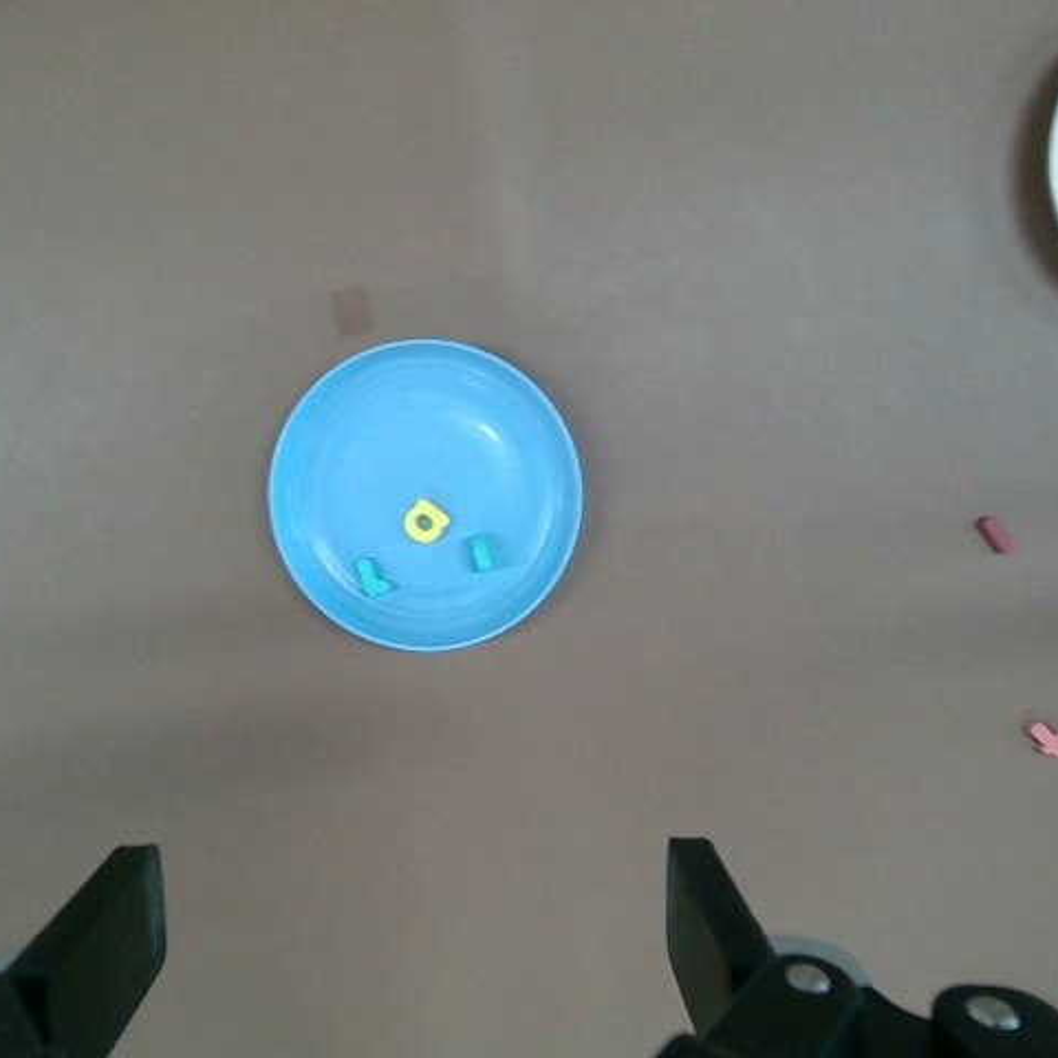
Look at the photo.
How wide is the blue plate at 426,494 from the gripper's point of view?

Just about 19.7 cm.

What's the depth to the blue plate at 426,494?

Its depth is about 55.7 cm.

